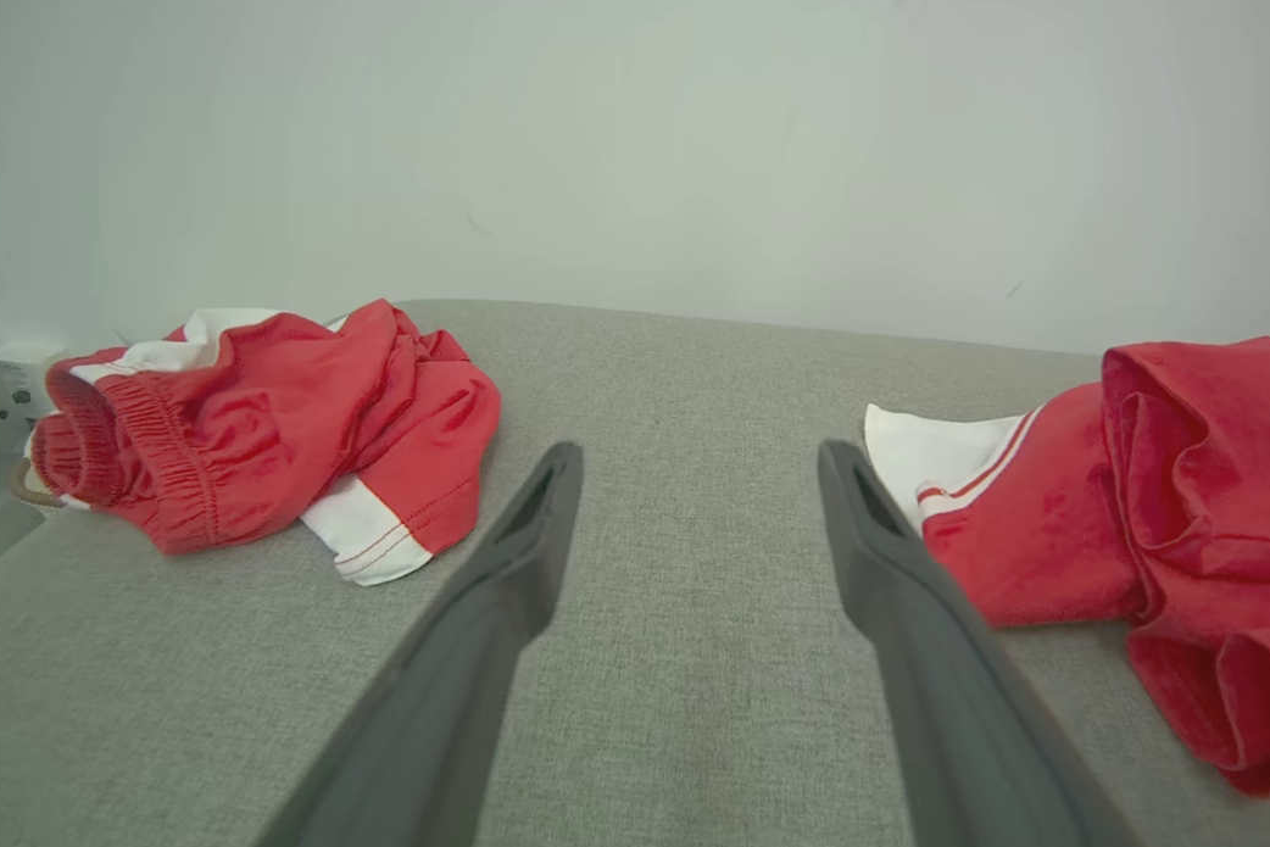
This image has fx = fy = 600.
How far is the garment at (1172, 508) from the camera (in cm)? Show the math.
Real span ≈ 14.0 cm
Opposite edges: (1166, 344), (1182, 739)
Span in the image = √((1182 - 1166)² + (739 - 344)²) = 395 px
Distance = focal length × real span / span in the image = 600 × 14.0 / 395 = 21.3 cm
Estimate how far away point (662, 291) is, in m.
0.626
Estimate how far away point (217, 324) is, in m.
0.296
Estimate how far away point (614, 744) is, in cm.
17.8
